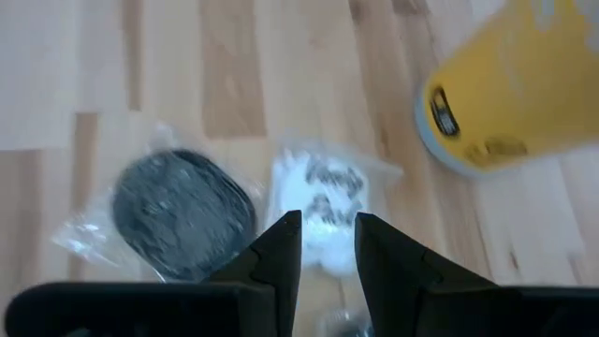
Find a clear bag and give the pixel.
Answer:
(182, 210)

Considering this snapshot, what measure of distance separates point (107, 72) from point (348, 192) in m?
0.197

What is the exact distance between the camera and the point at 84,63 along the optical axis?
0.222 metres

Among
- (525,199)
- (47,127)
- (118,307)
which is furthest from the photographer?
(525,199)

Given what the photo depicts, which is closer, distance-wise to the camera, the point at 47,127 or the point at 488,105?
the point at 488,105

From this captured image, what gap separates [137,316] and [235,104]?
213 mm

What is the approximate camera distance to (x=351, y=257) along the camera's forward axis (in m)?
0.200

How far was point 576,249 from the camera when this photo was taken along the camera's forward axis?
0.257 meters

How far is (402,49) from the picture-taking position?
0.276 m

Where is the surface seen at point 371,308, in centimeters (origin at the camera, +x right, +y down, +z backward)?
(2.0, 4.0, -8.7)

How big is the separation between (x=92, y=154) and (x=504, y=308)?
24.1 cm

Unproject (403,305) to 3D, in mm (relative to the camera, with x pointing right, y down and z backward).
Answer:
(23, 30, -66)

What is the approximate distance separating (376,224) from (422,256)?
0.023 m

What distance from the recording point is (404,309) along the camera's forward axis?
6.6 centimetres

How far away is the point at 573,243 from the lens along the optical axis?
25.8 cm

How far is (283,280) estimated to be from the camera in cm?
6.3

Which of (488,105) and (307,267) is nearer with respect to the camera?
(488,105)

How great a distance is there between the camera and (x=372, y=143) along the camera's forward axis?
247 millimetres
